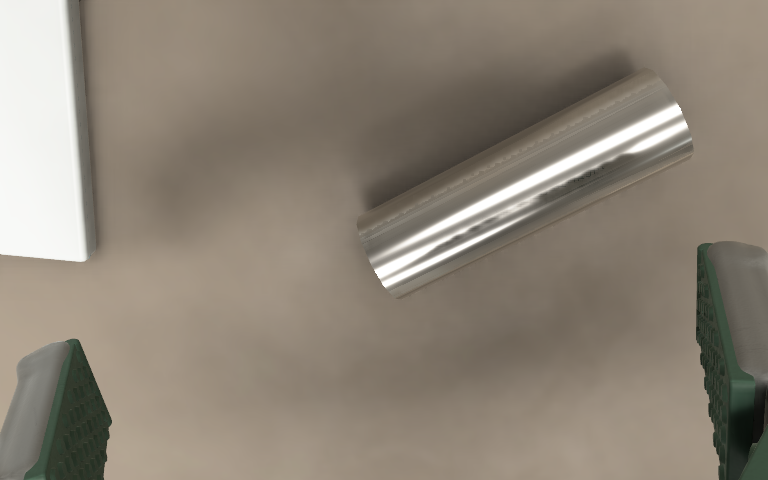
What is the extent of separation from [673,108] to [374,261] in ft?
0.29

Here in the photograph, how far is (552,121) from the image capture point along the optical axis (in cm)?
18.5

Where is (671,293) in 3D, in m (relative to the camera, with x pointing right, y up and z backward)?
(0.095, -0.018, -0.224)

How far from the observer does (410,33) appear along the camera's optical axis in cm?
19.1

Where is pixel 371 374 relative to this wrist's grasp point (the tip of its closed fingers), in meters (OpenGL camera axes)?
(-0.005, -0.025, -0.080)

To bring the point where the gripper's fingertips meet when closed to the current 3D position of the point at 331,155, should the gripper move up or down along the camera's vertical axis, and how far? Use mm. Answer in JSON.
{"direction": "up", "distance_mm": 48}

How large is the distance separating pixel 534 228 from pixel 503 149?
0.077 feet

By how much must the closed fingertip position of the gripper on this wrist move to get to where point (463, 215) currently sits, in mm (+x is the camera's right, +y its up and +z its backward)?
(21, 29, -27)

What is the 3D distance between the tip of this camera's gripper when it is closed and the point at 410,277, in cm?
3.7

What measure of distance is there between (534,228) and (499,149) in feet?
0.08

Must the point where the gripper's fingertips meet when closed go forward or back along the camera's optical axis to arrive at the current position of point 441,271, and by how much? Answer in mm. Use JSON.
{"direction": "forward", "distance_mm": 36}

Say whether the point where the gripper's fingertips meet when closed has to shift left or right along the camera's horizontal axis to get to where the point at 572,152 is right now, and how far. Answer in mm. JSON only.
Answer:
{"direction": "right", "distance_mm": 49}

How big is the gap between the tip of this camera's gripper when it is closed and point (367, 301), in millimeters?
69

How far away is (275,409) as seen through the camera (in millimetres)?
243

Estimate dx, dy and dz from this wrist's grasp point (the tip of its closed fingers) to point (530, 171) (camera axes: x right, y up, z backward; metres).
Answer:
(0.038, 0.040, -0.024)

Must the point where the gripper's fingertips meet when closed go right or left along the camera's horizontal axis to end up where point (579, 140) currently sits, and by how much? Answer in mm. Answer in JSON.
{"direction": "right", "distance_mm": 51}

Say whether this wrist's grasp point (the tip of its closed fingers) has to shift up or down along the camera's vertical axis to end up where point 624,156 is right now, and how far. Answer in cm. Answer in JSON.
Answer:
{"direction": "up", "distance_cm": 4.4}

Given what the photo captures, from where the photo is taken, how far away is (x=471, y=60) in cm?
19.4

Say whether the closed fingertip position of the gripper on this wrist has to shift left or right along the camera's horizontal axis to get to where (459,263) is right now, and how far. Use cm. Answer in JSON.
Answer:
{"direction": "right", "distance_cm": 2.1}

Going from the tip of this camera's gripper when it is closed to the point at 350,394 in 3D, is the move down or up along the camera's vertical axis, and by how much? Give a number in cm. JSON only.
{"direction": "down", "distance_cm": 3.2}
